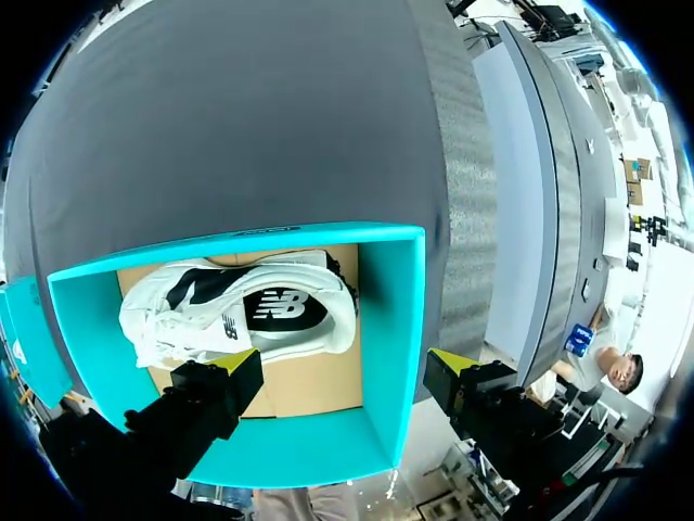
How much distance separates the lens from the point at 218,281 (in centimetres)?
17.5

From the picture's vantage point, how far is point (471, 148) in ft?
0.968

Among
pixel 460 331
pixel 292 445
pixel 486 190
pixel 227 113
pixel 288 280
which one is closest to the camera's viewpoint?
pixel 288 280

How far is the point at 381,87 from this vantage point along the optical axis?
24.5 centimetres

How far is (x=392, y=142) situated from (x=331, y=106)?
0.092m

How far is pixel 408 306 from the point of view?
0.537ft

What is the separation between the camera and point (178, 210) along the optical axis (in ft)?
0.724

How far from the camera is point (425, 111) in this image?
265 mm

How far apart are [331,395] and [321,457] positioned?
4.05 inches

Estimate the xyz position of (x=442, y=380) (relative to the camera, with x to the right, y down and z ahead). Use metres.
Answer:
(0.045, 0.053, 0.089)

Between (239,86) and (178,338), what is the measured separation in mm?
296

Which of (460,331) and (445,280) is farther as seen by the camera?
(460,331)

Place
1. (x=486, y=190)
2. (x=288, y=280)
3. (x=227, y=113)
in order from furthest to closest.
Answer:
(x=486, y=190), (x=227, y=113), (x=288, y=280)

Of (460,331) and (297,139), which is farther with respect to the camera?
(460,331)

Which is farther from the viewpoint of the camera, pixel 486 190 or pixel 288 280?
pixel 486 190

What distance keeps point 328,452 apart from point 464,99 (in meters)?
0.592

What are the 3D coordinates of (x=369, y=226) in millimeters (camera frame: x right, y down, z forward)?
(16, -26, 151)

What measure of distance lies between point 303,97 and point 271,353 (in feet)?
0.965

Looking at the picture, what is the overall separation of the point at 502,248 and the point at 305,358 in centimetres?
68.4

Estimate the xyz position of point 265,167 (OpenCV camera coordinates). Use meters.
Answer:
(-0.093, -0.114, 0.238)

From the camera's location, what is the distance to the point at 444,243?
30.9 centimetres

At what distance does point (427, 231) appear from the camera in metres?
0.299

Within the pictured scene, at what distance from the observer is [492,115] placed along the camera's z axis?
20.28 inches
